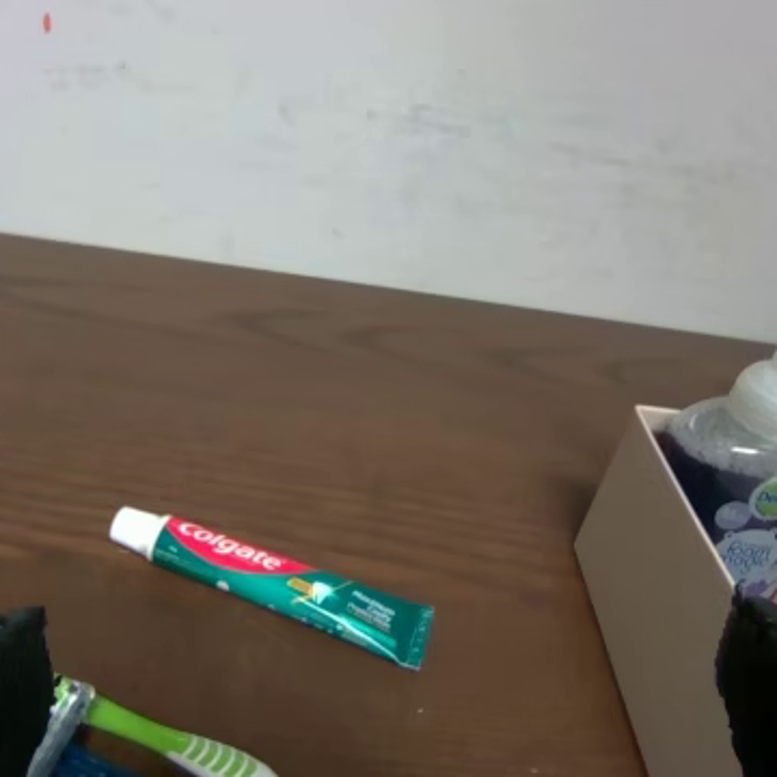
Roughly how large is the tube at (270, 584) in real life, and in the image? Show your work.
Physical size: about 14.6 cm
Edges: (110, 528), (426, 640)
Size in the image = sqrt((426 - 110)^2 + (640 - 528)^2) = 335 px
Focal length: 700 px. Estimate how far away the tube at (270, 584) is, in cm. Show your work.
Depth = focal length * physical size / size in the image = 700 * 14.6 / 335 = 30.5 cm
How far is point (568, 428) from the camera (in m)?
0.473
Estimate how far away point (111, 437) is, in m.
0.385
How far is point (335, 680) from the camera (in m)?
0.281
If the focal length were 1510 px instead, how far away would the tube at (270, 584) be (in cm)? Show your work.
Depth = focal length * physical size / size in the image = 1510 * 14.6 / 335 = 65.8 cm
